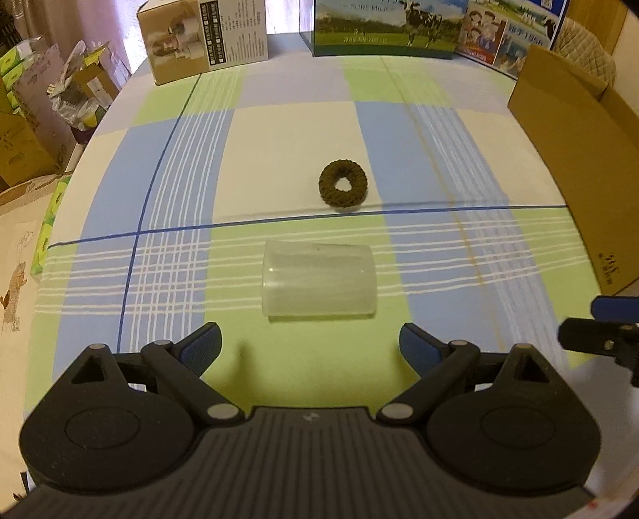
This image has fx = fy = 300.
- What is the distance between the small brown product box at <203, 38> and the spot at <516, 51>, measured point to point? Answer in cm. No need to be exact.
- Roughly 56 cm
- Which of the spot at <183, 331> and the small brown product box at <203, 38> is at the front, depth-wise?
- The spot at <183, 331>
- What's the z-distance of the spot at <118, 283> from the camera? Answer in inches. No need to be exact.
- Roughly 8 in
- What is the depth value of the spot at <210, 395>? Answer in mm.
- Roughly 66 mm
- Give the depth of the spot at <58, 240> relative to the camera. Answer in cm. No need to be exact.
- Roughly 23 cm
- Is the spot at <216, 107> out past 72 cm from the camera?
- No
